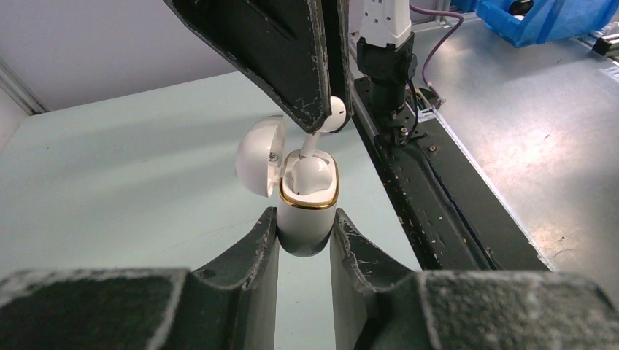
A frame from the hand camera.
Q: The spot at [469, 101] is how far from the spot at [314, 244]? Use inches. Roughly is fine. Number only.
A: 23
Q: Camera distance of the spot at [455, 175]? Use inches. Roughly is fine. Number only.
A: 18
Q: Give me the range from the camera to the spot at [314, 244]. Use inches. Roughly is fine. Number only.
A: 5
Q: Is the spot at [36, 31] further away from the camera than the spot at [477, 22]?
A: no
